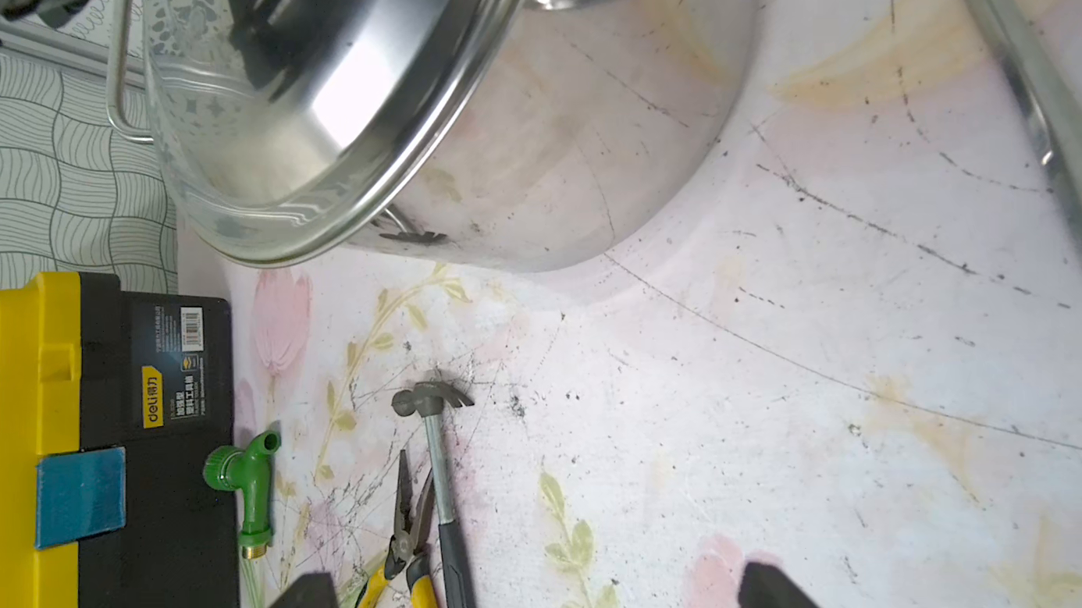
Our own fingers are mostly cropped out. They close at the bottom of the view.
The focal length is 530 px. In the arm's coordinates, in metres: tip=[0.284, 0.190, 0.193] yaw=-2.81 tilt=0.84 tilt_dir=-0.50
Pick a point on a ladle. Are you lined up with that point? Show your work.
Ladle: pixel (1063, 165)
Going straight down, the gripper lands at: (775, 461)
Offset right in the picture ≈ 0.101 m
Offset up in the picture ≈ 0.106 m
Picture right, in the arm's axes = (cos(yaw), sin(yaw)) = (cos(-2.81), sin(-2.81)) = (-0.946, -0.326)
Picture up, in the arm's axes = (-sin(yaw), cos(yaw)) = (0.326, -0.946)
Move = offset right × picture right + offset up × picture up = 0.101 × (-0.946, -0.326) + 0.106 × (0.326, -0.946) = (-0.061, -0.133) m
Target = tip + move = (0.284, 0.190) + (-0.061, -0.133) = (0.223, 0.057) m
Distance to move = √((-0.061)² + (-0.133)²) = 0.146 m
Lined up (within 0.02 m)? 0.146 ≥ 0.02, so no
